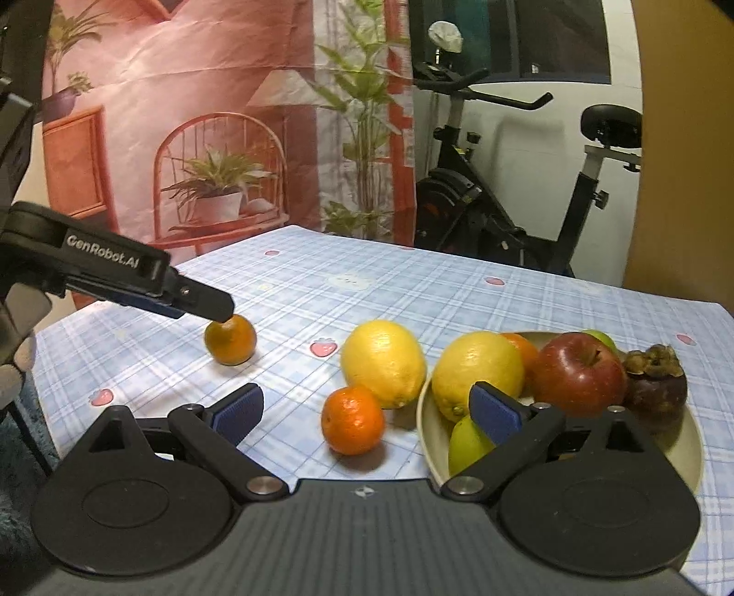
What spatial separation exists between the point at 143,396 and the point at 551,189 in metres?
1.354

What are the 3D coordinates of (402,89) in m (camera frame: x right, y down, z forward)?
(0.140, -0.769, 1.040)

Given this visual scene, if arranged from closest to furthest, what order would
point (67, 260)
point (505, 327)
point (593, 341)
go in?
point (67, 260) → point (593, 341) → point (505, 327)

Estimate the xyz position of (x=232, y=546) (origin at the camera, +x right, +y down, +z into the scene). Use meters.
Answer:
(-0.019, 0.035, 0.039)

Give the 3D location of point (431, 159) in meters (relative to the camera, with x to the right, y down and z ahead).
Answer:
(0.308, -0.664, 1.435)

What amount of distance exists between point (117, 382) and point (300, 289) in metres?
0.231

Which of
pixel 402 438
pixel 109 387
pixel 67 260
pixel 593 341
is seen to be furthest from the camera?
pixel 109 387

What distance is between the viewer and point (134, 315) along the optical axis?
354 mm

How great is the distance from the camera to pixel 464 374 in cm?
17.5

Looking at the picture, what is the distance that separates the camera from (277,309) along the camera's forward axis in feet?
1.169

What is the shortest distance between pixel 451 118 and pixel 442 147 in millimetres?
124

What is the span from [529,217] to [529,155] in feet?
0.821

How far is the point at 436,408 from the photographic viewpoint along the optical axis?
0.197 meters

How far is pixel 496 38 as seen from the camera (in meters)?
1.159

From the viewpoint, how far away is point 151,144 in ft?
2.373

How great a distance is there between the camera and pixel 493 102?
110.5cm

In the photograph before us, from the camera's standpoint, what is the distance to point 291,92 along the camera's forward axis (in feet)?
2.851

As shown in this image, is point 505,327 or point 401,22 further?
point 401,22

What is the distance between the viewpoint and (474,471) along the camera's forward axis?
0.063m

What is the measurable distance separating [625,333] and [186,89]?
1066 mm

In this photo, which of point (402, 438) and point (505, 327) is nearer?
point (402, 438)

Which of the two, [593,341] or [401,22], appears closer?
[593,341]

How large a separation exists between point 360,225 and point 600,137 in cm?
81.8
